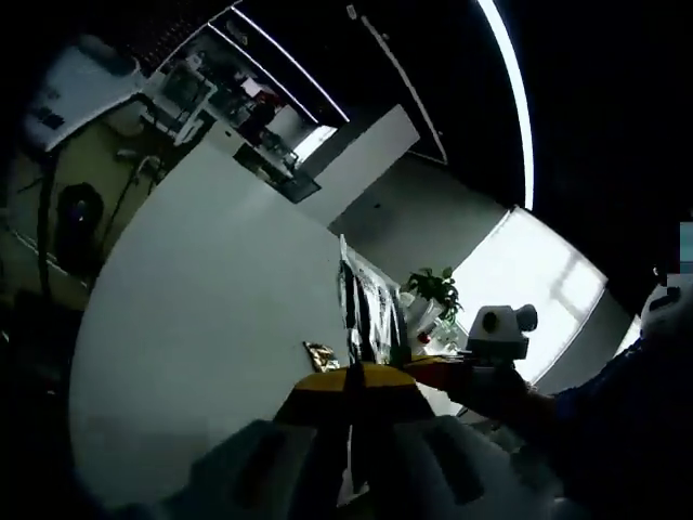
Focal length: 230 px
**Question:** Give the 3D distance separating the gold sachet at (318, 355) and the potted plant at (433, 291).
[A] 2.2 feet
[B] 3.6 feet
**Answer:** [B] 3.6 feet

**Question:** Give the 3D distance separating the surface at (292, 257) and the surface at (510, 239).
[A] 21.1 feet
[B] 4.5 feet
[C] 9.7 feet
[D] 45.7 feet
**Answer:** [C] 9.7 feet

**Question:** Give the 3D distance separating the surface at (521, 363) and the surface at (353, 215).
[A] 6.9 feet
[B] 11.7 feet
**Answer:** [B] 11.7 feet

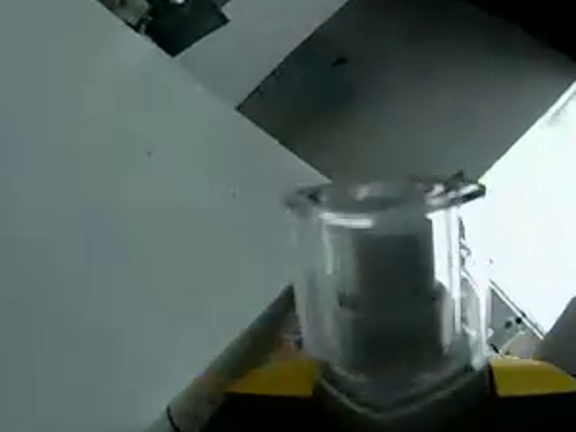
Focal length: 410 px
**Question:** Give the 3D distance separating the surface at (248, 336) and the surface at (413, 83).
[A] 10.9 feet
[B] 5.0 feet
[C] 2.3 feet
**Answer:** [A] 10.9 feet

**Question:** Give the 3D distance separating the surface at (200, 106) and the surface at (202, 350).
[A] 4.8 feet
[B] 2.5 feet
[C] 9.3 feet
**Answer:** [B] 2.5 feet

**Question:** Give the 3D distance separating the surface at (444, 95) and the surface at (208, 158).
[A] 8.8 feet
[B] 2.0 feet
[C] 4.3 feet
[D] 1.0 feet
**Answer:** [A] 8.8 feet

